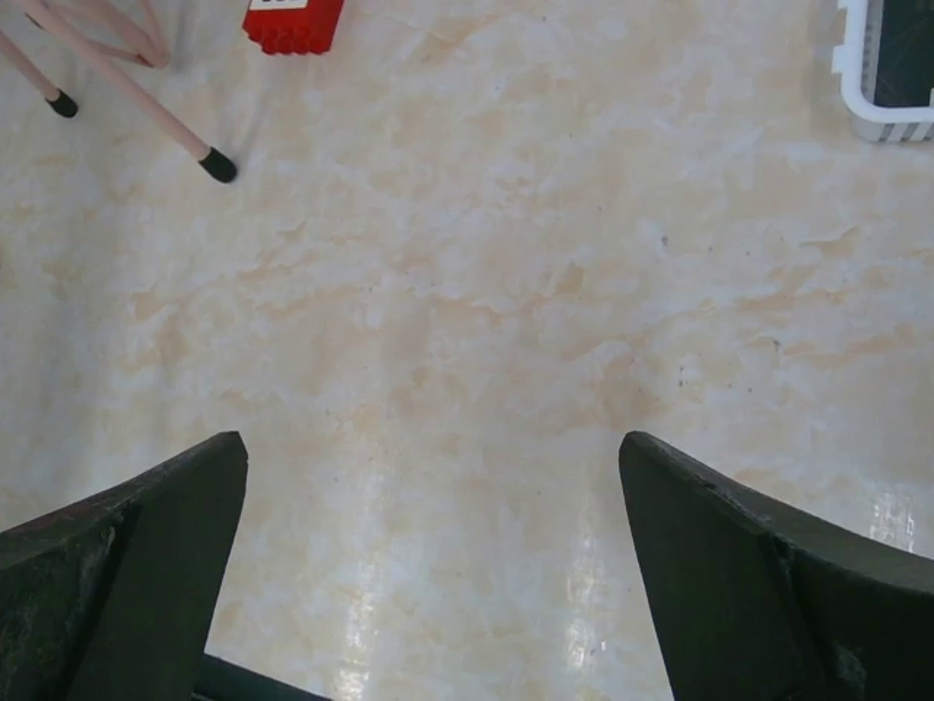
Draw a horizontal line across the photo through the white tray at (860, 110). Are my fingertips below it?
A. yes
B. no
A
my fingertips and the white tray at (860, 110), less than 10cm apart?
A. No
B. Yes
A
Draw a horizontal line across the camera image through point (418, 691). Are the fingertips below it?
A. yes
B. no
B
